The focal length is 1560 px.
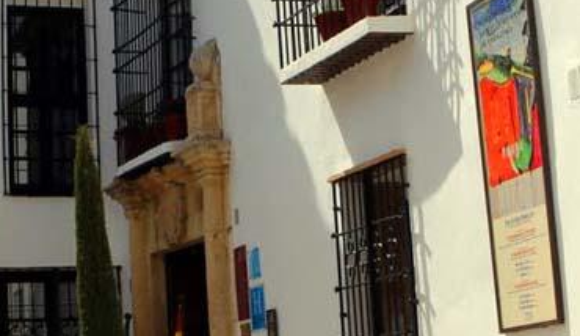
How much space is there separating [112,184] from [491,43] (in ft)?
18.6

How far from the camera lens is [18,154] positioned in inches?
512

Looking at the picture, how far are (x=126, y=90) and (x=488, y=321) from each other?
5911 millimetres

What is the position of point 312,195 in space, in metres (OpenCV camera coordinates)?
(0.14, 0.16, 9.36)

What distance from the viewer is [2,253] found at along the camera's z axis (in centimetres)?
1274

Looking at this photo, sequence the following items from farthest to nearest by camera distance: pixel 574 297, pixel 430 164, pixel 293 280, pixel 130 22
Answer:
pixel 130 22 → pixel 293 280 → pixel 430 164 → pixel 574 297

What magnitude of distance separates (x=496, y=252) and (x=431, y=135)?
2.90 ft

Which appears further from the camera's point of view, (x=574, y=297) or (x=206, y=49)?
(x=206, y=49)

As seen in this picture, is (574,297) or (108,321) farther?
(108,321)

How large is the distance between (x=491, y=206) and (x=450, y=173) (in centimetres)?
47

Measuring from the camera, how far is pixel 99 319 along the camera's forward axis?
9.70 m

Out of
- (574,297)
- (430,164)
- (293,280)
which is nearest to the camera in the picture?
(574,297)

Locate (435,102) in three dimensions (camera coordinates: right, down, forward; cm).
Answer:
(74, -33, 795)

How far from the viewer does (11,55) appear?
516 inches

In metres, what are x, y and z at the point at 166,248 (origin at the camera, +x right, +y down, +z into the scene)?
(-0.93, 0.61, 11.80)

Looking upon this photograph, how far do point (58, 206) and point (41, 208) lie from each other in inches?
6.0

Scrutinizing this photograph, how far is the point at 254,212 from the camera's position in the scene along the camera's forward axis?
1021 centimetres

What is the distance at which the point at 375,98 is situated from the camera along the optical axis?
8.58 meters

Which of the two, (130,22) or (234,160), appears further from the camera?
(130,22)

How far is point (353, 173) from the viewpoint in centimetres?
878

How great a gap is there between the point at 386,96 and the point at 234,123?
2.27m

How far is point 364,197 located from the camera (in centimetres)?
882

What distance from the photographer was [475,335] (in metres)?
7.57
